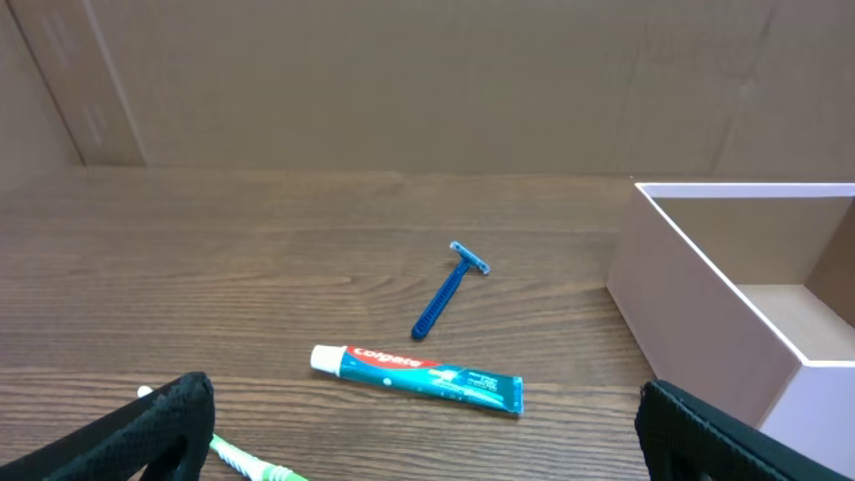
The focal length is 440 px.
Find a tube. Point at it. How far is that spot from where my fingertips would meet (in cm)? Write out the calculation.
Where the fingertips would meet: pixel (425, 395), depth ≈ 9.5 cm
Tube: pixel (464, 385), depth ≈ 28.2 cm
Ahead = object depth - fingertip depth = 28.2 - 9.5 = 18.7 cm
Right of the fingertips ≈ 2.3 cm
Down from the fingertips ≈ 6.0 cm
Straight-line distance = sqrt(ahead^2 + right^2 + down^2) = sqrt(18.7^2 + 2.3^2 + 6.0^2) = 19.8 cm
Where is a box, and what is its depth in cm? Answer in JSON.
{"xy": [723, 341], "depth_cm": 23.4}
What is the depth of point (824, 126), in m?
0.564
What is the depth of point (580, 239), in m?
0.462
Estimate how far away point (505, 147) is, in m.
0.593
